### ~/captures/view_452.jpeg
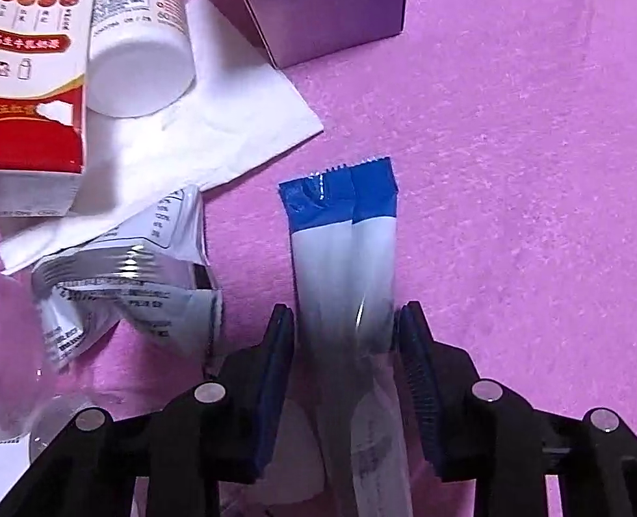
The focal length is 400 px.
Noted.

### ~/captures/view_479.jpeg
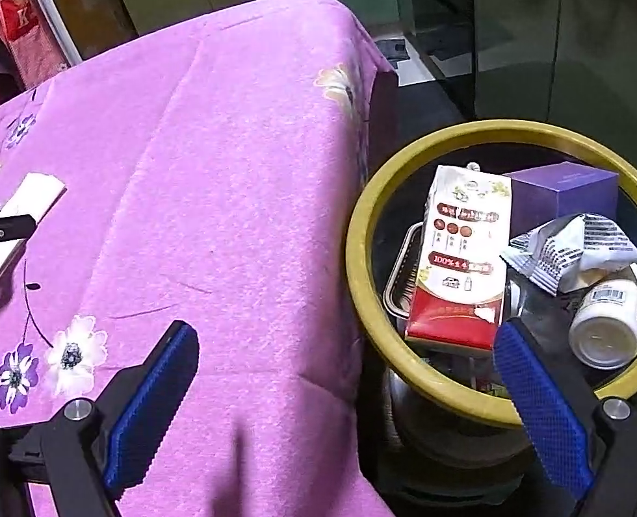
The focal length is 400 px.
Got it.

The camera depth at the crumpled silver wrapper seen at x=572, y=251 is 0.182 m.
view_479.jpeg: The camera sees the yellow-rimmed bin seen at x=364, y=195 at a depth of 0.267 m.
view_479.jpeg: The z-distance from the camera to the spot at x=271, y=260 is 0.199 m.
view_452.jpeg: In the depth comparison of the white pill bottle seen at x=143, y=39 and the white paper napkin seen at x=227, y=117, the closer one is the white pill bottle.
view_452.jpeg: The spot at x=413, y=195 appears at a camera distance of 0.143 m.
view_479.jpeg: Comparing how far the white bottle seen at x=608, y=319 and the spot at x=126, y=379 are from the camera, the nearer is the spot at x=126, y=379.
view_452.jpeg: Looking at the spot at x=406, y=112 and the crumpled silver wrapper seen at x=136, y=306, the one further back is the spot at x=406, y=112.
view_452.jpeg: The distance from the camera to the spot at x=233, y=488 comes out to 0.134 m.
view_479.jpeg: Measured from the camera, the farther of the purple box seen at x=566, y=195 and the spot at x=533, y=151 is the spot at x=533, y=151.
